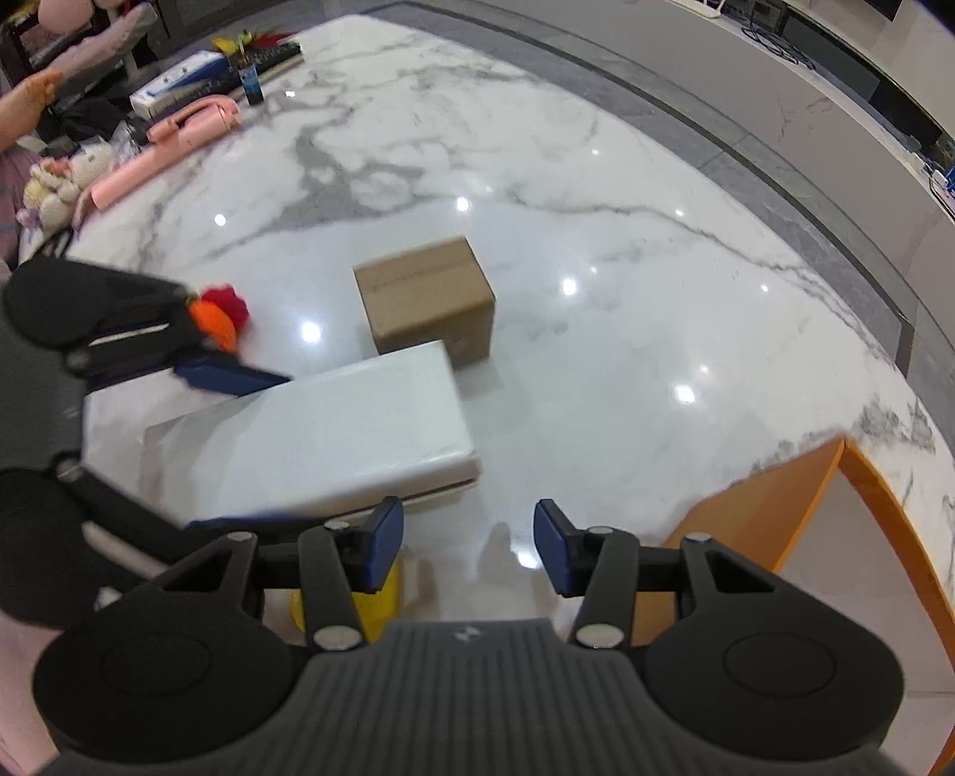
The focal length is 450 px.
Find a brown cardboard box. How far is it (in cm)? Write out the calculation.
Pixel: (433, 292)
Opposite edges: (371, 328), (492, 292)
Span in pixels = √((492 - 371)² + (328 - 292)²) = 126 px
Real span ≈ 5.5 cm
Distance = focal length · real span / span in pixels = 450 · 5.5 / 126 = 19.6 cm
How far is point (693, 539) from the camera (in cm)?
8.8
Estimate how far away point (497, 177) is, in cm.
30.4
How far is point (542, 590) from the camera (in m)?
0.201
